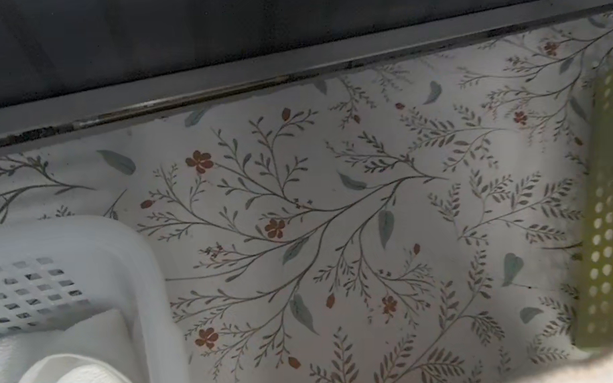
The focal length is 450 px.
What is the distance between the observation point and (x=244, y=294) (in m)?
0.340

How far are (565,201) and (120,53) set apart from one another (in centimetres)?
39.9

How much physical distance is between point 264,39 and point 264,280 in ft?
0.655

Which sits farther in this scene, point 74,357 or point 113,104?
point 113,104

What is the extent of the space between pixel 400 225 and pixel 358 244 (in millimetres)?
41

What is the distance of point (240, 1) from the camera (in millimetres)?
363

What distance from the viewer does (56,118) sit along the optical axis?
37.6cm

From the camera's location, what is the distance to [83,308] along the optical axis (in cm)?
29.6

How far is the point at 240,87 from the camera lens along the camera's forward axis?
0.406 meters

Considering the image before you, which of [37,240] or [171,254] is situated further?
[171,254]

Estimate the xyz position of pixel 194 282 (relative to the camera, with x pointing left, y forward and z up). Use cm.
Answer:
(7.9, 33.8, -6.3)

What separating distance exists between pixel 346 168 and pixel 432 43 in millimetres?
162

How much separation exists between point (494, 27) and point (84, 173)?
403 mm

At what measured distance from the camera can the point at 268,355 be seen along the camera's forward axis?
0.327m

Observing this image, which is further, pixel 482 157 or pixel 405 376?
pixel 482 157

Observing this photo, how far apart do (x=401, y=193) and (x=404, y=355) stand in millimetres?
126

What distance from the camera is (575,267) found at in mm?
380

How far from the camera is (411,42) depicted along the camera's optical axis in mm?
443

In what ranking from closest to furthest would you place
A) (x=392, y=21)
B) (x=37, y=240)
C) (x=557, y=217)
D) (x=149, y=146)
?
1. (x=37, y=240)
2. (x=149, y=146)
3. (x=557, y=217)
4. (x=392, y=21)

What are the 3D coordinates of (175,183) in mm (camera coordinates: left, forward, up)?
(96, 360, 4)

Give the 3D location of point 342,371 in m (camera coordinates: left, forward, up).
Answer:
(-0.028, 0.329, -0.127)

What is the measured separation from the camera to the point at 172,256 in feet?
1.122

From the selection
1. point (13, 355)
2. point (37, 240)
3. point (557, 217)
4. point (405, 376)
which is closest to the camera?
point (37, 240)
